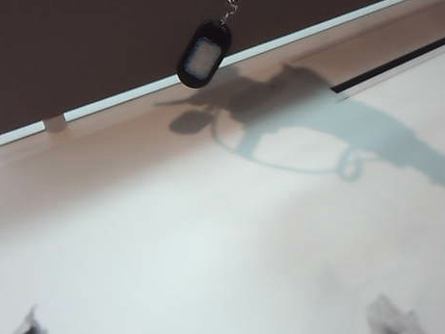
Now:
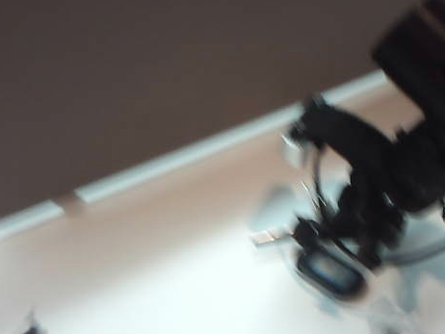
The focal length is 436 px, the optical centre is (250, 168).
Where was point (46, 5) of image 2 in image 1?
out of view
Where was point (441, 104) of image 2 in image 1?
moved
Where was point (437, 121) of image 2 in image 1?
moved
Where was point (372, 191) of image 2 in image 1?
moved
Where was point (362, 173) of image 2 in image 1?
moved
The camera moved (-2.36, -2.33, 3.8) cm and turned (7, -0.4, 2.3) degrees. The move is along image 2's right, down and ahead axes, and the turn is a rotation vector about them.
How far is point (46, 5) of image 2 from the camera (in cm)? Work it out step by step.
Same point in image 1: out of view, so can't triangulate
Depth ≈ 35.5 cm
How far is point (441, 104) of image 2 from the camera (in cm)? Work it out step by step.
Same point in image 1: it moved, so can't triangulate
Depth ≈ 26.5 cm
